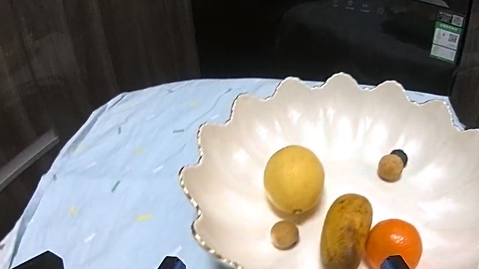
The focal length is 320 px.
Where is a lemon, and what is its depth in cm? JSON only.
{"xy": [293, 176], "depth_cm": 26.0}
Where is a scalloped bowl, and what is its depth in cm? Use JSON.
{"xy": [449, 190], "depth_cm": 28.4}
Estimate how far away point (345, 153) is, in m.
0.346
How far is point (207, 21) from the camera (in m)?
0.664
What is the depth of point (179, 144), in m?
0.376
